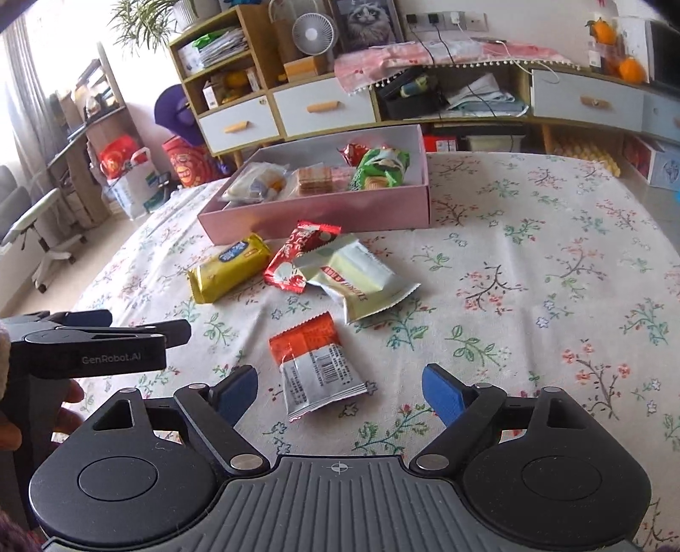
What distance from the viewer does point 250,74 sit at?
3.483ft

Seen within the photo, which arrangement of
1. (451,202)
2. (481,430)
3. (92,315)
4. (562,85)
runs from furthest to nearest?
(562,85) → (451,202) → (92,315) → (481,430)

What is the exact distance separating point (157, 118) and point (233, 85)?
1.253 feet

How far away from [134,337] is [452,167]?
0.386 m

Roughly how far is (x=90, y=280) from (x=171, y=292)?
1424 mm

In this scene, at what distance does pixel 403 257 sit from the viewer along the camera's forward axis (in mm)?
263

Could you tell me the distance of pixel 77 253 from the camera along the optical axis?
5.246ft

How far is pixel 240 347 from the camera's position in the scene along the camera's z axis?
0.755 feet

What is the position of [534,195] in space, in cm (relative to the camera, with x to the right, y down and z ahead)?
(21.0, -10.6, 28.8)

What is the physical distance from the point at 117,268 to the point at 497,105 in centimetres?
109.8

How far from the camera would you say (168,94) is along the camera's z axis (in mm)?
1092

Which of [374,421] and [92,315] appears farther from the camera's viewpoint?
[92,315]

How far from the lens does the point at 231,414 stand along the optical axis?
0.333ft

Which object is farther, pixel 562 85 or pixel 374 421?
pixel 562 85

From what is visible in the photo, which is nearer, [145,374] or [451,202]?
[145,374]

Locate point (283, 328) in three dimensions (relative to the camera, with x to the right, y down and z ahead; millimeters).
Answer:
(-43, 27, 236)

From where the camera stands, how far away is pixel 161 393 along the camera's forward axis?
0.214m

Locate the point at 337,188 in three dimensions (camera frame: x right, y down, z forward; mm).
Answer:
(-3, -106, 308)

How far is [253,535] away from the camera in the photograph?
1.45 inches

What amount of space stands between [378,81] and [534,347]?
1.017 meters

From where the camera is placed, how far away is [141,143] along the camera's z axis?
156.1 centimetres

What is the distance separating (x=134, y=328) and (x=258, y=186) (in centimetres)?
21.3

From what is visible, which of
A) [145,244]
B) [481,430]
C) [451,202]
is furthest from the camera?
[145,244]
